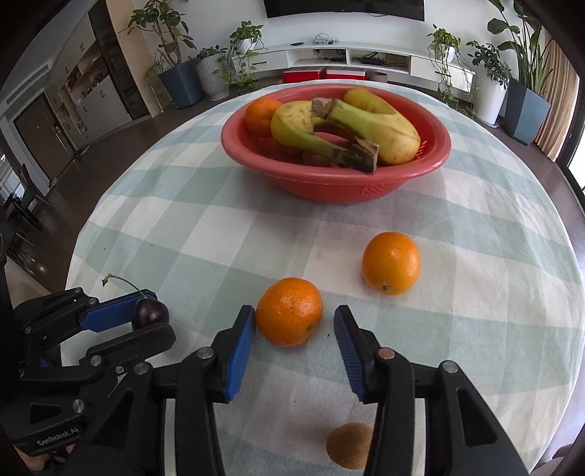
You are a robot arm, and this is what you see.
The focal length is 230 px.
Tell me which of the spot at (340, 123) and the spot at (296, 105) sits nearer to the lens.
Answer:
spot at (340, 123)
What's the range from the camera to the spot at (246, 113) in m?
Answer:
0.174
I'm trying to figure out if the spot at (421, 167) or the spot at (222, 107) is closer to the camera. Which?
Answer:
spot at (421, 167)
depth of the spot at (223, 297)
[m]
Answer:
0.149
